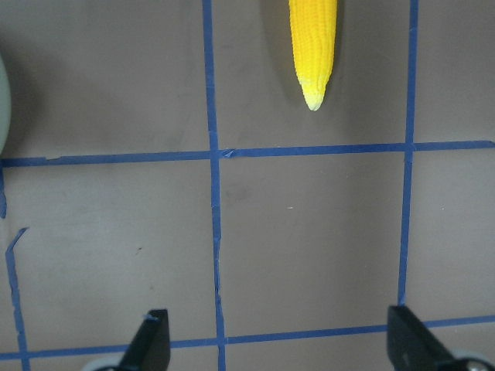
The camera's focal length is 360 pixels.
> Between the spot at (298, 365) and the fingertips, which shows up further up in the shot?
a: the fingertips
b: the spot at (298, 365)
a
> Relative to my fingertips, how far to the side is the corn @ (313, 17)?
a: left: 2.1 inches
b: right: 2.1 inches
b
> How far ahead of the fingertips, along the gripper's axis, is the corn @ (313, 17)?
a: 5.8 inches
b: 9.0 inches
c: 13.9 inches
b
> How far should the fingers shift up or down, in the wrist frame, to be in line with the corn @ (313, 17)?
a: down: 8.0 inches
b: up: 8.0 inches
b
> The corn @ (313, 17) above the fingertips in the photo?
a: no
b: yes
b
